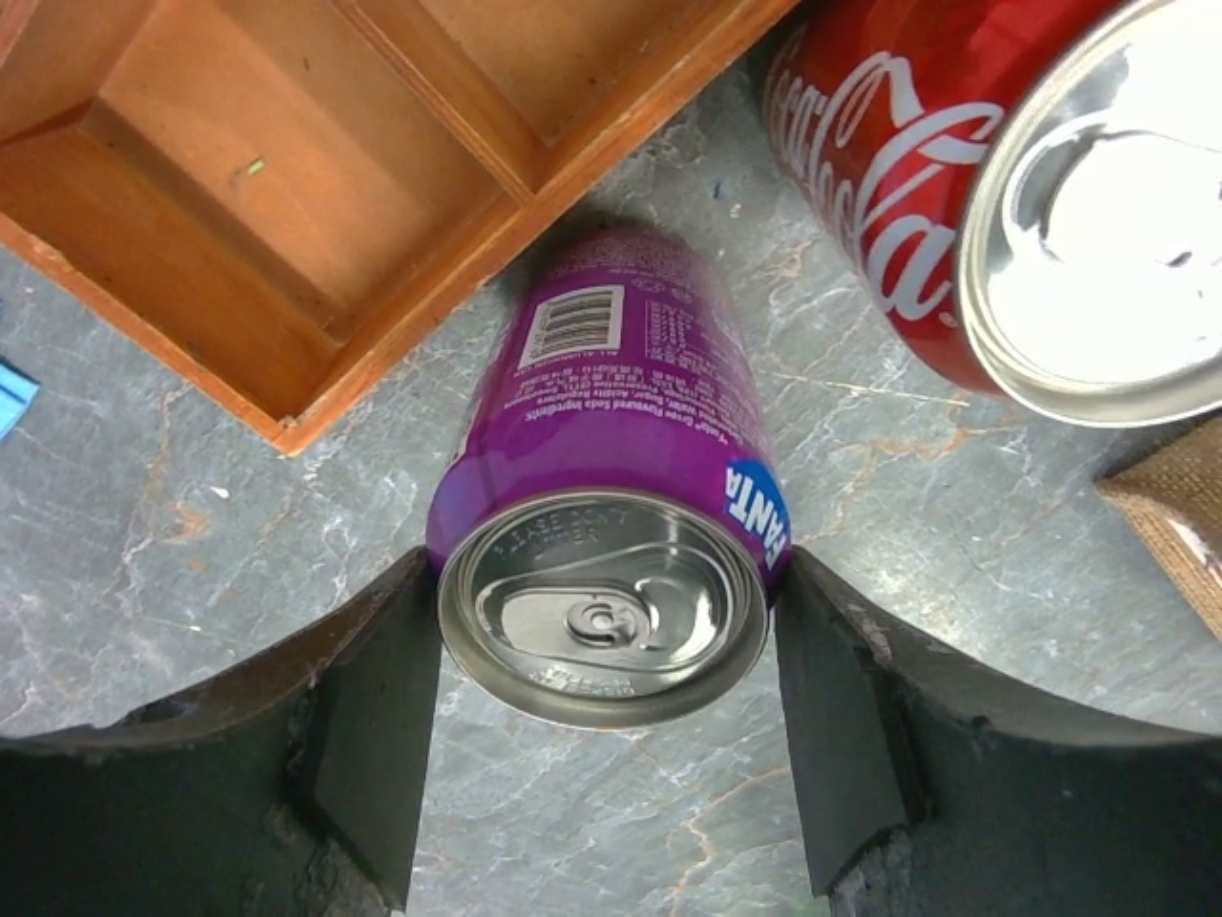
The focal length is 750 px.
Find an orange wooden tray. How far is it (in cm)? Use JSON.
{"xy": [273, 186], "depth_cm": 18.7}
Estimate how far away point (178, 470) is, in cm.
24.3
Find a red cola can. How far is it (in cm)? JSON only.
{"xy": [1007, 161], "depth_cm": 8.0}
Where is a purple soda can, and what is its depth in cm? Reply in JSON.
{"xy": [608, 516], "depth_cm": 11.5}
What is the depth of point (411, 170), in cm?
18.6
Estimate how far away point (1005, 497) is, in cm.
25.1
